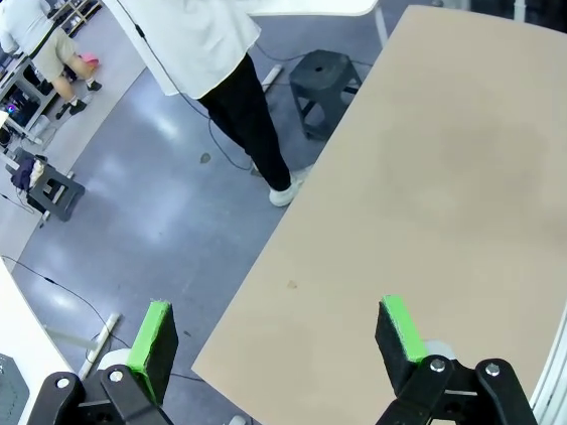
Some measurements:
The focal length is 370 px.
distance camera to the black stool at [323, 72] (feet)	5.5
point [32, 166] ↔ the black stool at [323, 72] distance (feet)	7.5
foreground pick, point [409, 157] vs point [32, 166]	point [409, 157]
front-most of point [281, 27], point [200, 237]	point [200, 237]
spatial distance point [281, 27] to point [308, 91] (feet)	4.7
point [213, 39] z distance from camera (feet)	3.4
